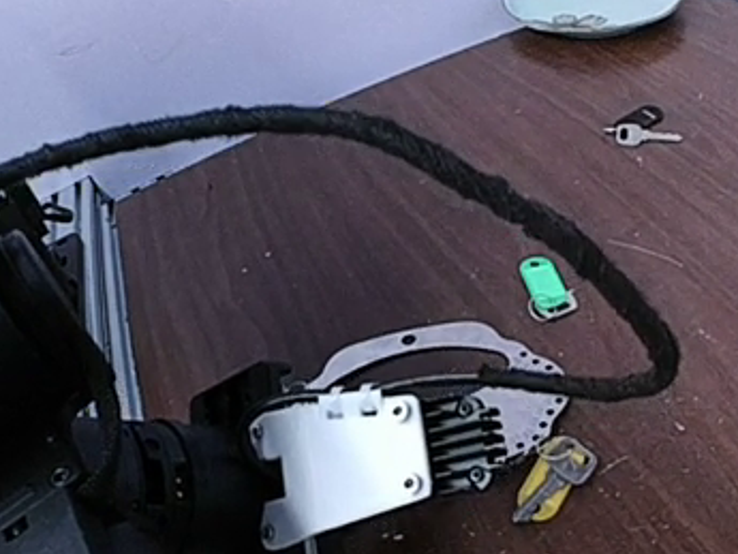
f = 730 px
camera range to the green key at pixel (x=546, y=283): 45.7 cm
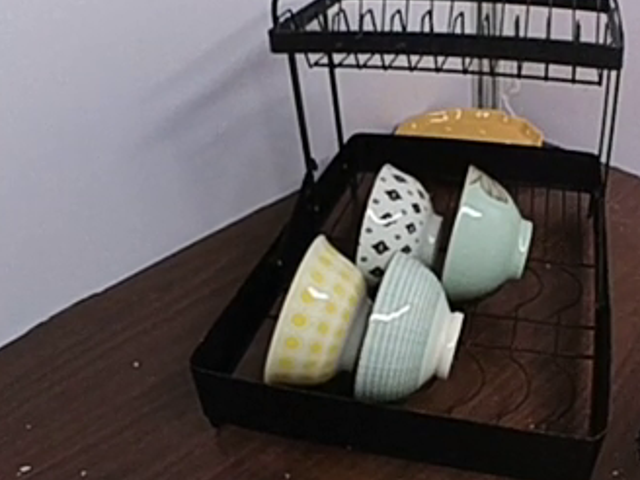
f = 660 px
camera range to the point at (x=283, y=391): 41.4 cm
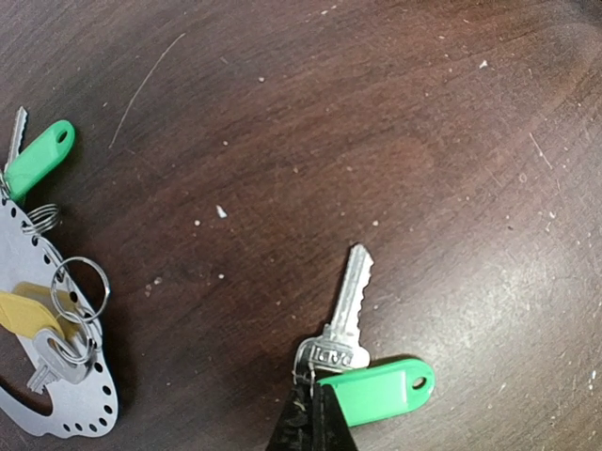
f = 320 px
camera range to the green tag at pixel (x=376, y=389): 9.9 cm
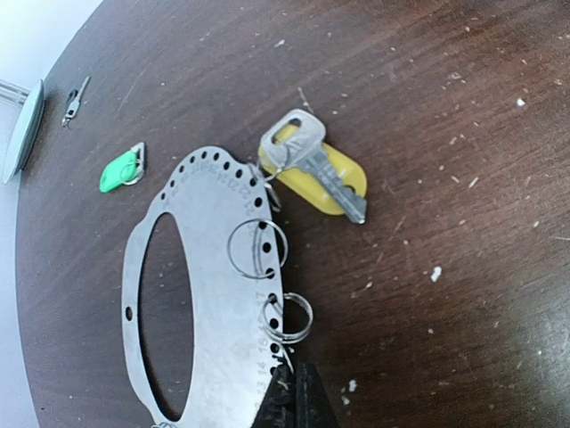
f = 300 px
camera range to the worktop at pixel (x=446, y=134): 9.7 cm
